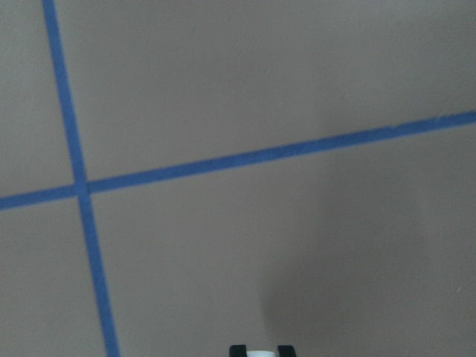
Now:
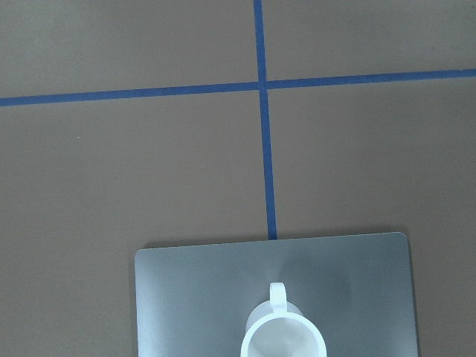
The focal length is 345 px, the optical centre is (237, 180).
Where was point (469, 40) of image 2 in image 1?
[401, 77]
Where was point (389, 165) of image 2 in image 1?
[293, 295]
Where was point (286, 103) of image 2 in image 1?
[122, 212]
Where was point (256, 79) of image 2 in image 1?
[71, 181]
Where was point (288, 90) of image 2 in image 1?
[122, 192]
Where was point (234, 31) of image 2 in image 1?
[30, 108]
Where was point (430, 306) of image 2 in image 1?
out of view
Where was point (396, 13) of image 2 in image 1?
[281, 48]
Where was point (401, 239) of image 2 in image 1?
out of view
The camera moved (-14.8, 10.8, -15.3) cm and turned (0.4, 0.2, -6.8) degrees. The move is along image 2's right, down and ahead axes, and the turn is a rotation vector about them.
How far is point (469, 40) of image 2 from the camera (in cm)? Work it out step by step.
In image 1: (401, 77)
Lens distortion: small
With the camera's turn undone = (401, 77) rotated by (-0.4, -0.2, 6.8) degrees = (410, 100)
Disparity in y = 100 - 40 = 60 px
Pixels from centre = 100 - 180 = -80 px
Depth = (focal length * move down - pixels from centre * move ahead) / disparity = (345 * 10.8 - (-80) * (-15.3)) / 60 = (3726 - 1224) / 60 = 2502 / 60 = 41.7 cm
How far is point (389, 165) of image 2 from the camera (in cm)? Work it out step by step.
In image 1: (293, 295)
Lens distortion: small
With the camera's turn undone = (293, 295) rotated by (-0.4, -0.2, 6.8) degrees = (278, 303)
Disparity in y = 303 - 165 = 138 px
Pixels from centre = 303 - 180 = 123 px
Depth = (focal length * move down - pixels from centre * move ahead) / disparity = (345 * 10.8 - 123 * (-15.3)) / 138 = (3726 - (-1881.9)) / 138 = 5607.9 / 138 = 40.6 cm
